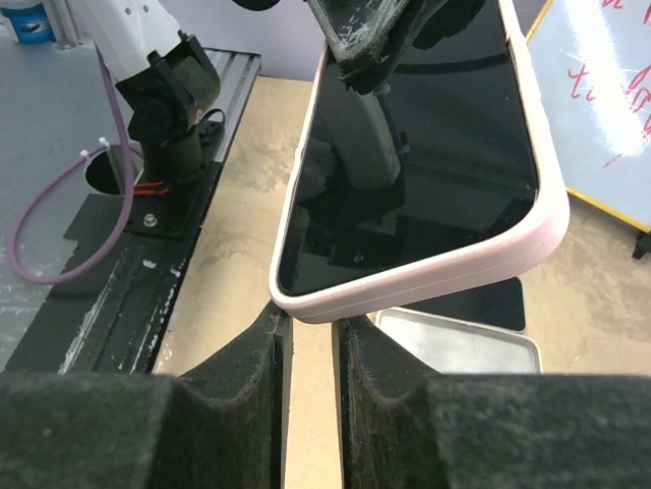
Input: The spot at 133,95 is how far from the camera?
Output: 15.7 inches, roughly.
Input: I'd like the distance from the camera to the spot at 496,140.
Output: It's 3.7 inches away.
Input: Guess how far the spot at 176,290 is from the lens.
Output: Roughly 16.4 inches from the viewpoint.
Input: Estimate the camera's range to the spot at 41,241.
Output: About 17.0 inches from the camera.
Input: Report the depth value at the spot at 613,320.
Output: Estimated at 17.2 inches.
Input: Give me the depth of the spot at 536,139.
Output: Depth: 3.5 inches.
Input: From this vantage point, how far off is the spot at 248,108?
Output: It's roughly 24.5 inches from the lens.
